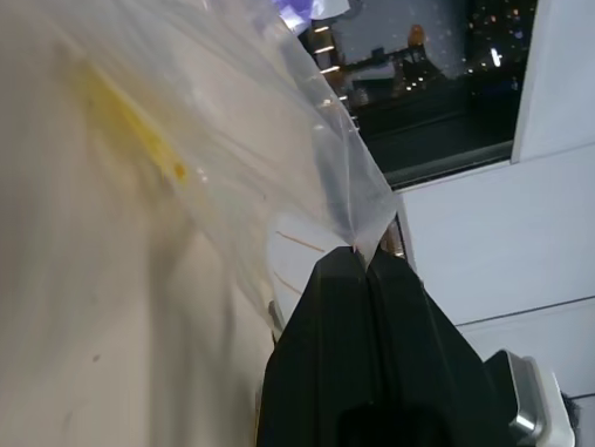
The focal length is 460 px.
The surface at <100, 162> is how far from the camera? ~15.0 centimeters
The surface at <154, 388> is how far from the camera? ~17.9 centimeters
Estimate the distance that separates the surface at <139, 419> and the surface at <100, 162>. ~9.1 centimeters
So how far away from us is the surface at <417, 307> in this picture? ~7.1 centimeters
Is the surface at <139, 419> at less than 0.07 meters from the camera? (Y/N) N
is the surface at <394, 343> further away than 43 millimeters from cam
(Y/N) Y
